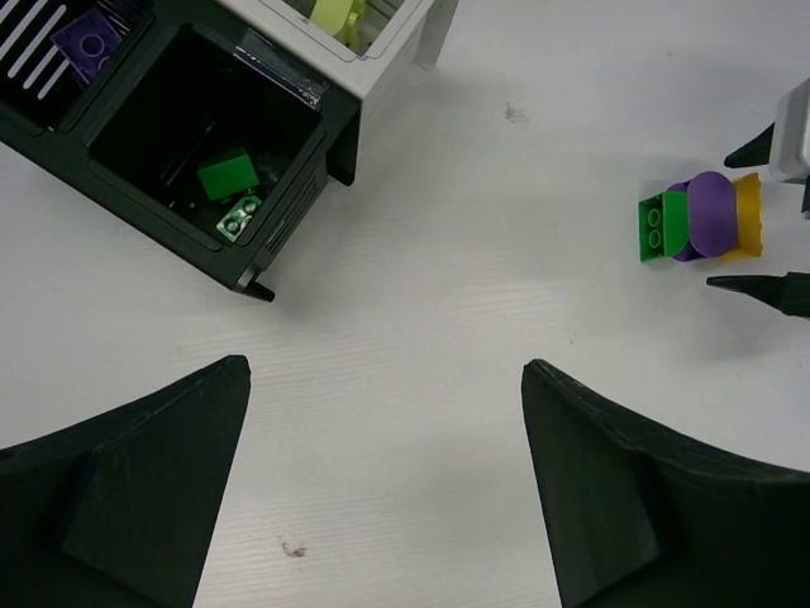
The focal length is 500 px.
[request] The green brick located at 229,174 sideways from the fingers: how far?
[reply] About 0.096 m left.
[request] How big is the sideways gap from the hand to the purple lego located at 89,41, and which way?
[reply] 0.173 m left, approximately.
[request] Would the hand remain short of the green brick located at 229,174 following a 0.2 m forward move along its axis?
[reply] no
